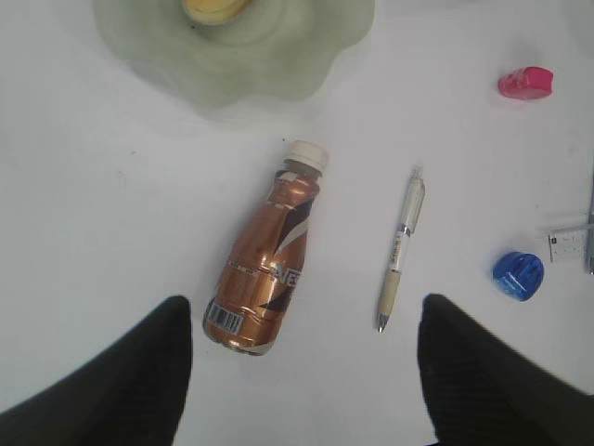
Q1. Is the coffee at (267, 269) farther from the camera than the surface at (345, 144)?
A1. No.

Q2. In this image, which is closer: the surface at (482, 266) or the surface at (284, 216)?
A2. The surface at (284, 216).

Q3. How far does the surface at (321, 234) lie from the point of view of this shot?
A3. 396 millimeters.

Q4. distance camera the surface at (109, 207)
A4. 368 millimeters.

